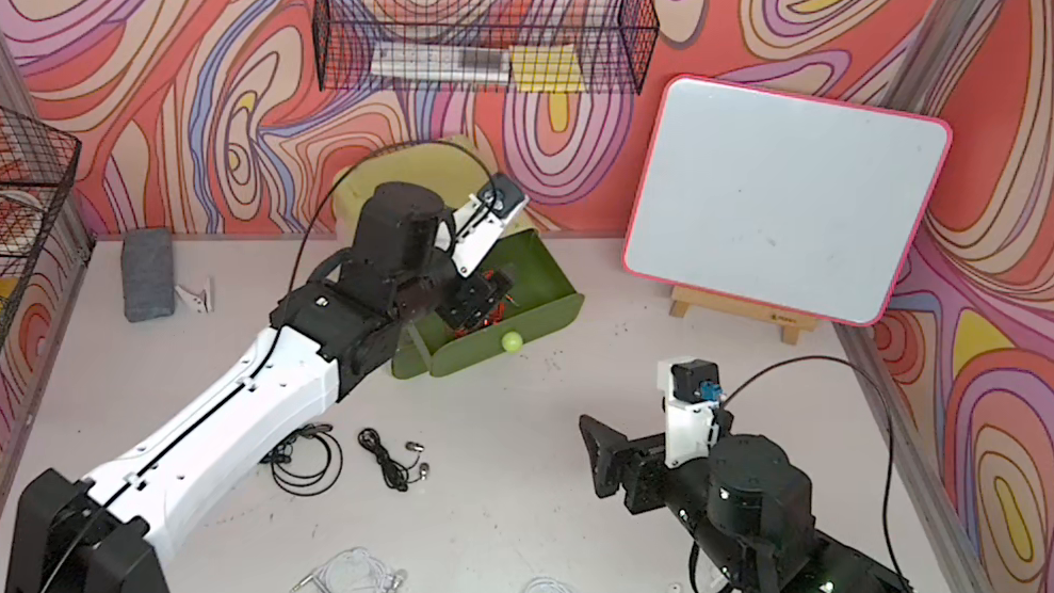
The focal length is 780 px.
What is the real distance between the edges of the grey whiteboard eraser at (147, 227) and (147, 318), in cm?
15.5
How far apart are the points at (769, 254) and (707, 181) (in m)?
0.133
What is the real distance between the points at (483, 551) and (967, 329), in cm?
64.8
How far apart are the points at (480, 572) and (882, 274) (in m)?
0.654
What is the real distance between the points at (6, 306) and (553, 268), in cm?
58.7
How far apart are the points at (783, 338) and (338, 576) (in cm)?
68.8
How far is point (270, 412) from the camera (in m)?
0.524
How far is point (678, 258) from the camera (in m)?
1.064
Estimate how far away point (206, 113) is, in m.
1.095
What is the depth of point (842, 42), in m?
1.017
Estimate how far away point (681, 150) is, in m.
1.023
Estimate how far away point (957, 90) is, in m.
0.978
